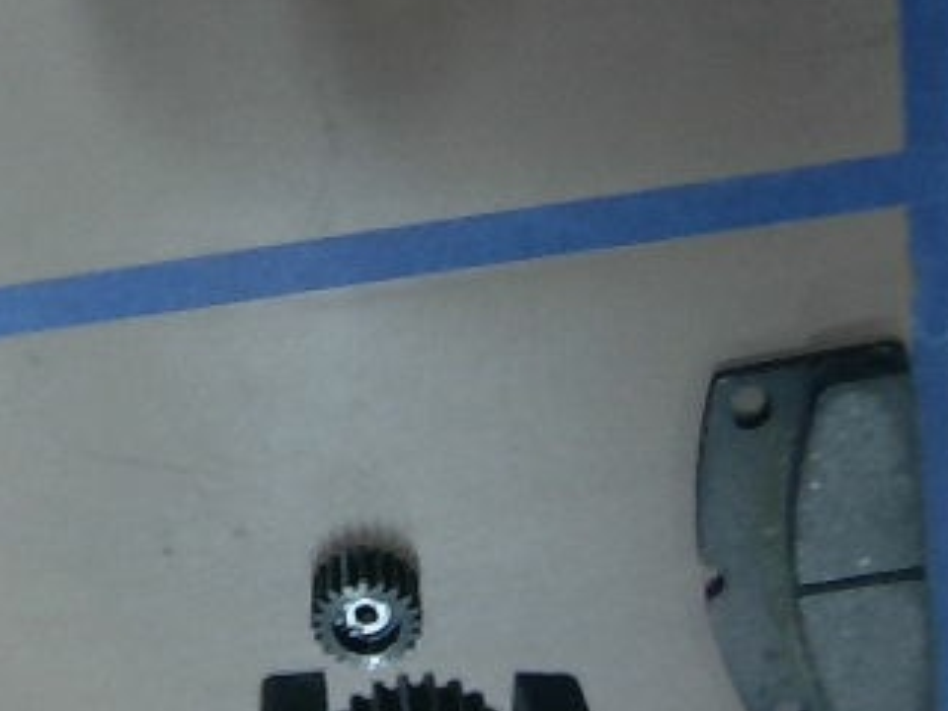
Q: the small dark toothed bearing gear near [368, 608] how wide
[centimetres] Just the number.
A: 2.0
